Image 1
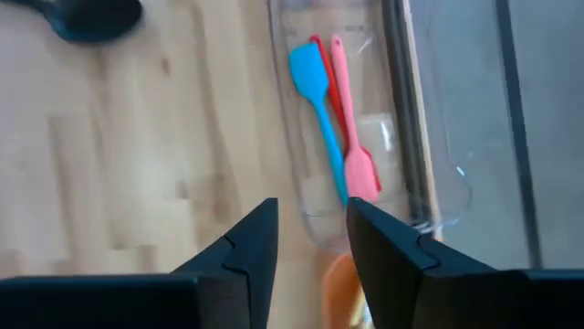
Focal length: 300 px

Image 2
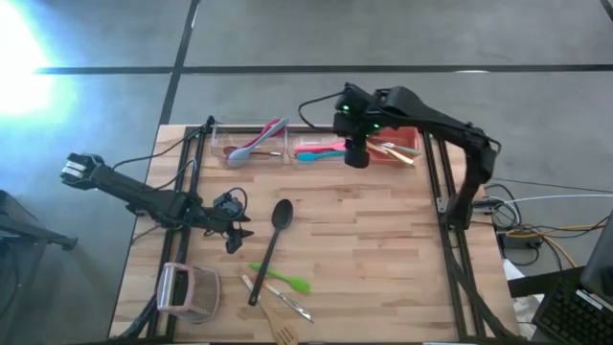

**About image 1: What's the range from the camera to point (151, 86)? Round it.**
33 cm.

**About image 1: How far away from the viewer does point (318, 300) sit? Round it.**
37 cm.

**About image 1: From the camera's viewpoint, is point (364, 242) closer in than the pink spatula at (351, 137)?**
Yes.

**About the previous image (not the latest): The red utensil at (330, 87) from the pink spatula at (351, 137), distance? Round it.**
7 cm.

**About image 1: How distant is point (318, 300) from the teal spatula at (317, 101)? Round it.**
24 cm.

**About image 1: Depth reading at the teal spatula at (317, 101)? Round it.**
36 cm.

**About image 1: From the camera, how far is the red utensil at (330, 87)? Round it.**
36 cm.

